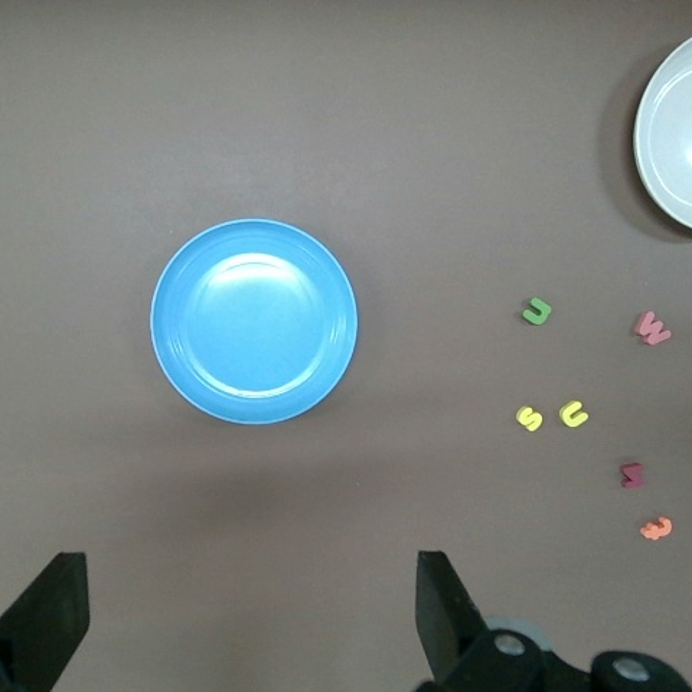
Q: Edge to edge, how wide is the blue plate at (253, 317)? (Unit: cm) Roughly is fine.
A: I'd put it at 20 centimeters.
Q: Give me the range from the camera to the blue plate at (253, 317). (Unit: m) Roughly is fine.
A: About 0.55 meters.
